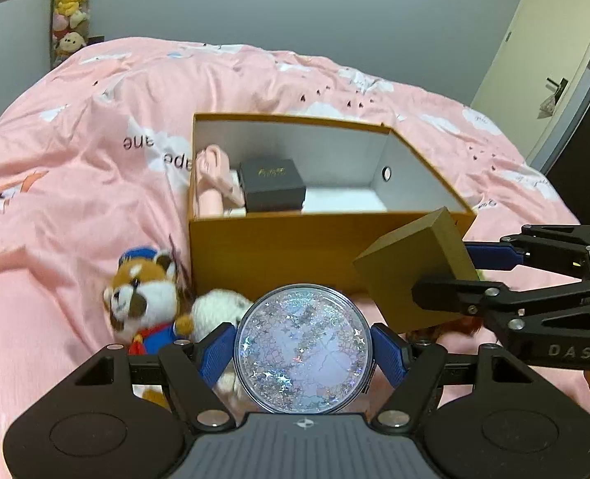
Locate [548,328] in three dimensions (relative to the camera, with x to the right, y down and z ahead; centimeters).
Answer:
(10.4, 3.5, 9.0)

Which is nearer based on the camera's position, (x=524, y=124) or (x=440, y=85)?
(x=524, y=124)

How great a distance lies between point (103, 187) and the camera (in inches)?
13.83

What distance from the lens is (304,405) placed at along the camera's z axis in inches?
4.77

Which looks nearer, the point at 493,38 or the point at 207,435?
the point at 207,435

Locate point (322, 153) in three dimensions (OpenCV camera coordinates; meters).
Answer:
(0.041, -0.129, 0.446)

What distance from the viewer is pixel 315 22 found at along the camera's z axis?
1.672 m

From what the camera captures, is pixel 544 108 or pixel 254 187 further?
pixel 544 108

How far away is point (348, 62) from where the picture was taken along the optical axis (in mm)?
1924

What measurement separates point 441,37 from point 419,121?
174.5 cm

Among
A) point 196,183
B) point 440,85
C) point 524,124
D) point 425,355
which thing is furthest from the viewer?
point 440,85

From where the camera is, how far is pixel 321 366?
130 mm

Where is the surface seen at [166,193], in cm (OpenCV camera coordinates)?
(-16.4, -6.0, 36.6)

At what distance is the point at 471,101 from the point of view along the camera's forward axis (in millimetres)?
2260

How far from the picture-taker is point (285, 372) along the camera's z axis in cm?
13.0

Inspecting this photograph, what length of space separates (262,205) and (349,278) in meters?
0.140

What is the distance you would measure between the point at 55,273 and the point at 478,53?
2905mm

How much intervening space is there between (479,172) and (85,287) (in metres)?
0.735

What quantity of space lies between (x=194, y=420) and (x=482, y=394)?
2.71 inches

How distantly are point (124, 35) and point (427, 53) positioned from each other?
216.6 cm

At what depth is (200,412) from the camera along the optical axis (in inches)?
2.44

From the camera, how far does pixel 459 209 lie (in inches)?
12.86

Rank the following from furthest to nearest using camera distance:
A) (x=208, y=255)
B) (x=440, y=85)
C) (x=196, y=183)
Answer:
1. (x=440, y=85)
2. (x=196, y=183)
3. (x=208, y=255)
